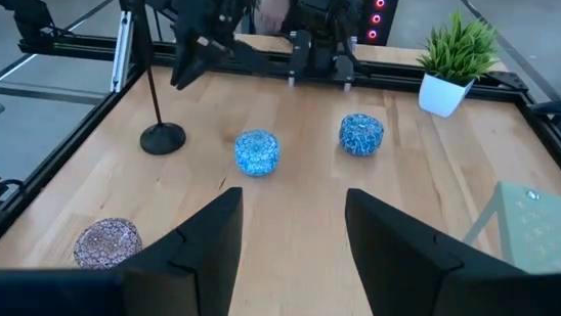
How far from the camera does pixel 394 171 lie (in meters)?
0.482

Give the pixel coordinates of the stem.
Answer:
(148, 69)

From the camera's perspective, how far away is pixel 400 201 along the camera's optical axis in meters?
0.441

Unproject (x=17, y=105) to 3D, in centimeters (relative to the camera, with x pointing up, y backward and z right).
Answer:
(31.6, -192.8, -159.7)

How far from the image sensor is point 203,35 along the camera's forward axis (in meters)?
0.398

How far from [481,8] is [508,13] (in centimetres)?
24.4

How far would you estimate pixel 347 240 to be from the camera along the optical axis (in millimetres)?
394

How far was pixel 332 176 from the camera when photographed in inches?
18.46

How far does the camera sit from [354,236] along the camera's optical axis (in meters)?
0.099

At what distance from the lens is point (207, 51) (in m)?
0.416

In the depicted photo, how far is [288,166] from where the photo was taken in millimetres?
478

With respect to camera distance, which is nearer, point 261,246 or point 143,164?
point 261,246

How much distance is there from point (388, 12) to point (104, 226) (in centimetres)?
257.0

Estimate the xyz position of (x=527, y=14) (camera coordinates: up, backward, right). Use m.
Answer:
(1.428, -3.337, 2.460)

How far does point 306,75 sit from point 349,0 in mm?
149

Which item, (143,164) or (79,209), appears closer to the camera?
(79,209)

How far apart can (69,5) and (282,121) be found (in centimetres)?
346.9

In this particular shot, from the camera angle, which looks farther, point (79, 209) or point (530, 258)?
point (79, 209)
